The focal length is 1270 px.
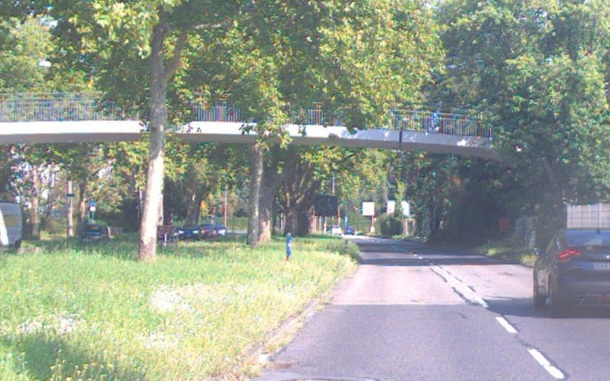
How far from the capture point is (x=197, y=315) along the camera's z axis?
642 inches

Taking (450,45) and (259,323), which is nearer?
(259,323)

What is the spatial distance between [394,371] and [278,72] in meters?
31.2

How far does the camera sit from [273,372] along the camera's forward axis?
1380cm

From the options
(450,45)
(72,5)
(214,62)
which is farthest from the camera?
(450,45)

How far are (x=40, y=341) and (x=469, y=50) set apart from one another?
136ft

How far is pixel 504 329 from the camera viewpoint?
1906 cm

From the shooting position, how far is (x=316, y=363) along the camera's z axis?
1452cm

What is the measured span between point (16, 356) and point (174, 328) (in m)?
4.34

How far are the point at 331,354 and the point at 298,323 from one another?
14.1 ft

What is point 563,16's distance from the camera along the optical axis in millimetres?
51081

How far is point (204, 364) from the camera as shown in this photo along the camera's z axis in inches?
488

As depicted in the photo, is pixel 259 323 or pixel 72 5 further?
pixel 72 5

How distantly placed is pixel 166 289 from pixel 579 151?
32455 millimetres

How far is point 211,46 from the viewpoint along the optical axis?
124 ft

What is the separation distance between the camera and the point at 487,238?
78311 millimetres

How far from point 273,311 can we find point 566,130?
3313 cm

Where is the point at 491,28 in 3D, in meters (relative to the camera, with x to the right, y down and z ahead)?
(7.39, -6.16, 50.42)

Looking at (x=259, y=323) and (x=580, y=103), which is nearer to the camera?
(x=259, y=323)

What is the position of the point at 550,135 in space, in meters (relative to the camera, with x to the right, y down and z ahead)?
(9.82, -2.13, 50.51)

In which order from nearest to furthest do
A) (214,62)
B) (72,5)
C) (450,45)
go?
(72,5)
(214,62)
(450,45)

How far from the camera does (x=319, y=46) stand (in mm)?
39714

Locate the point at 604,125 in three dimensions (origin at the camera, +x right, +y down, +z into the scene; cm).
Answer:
(1176, -244, 4920)
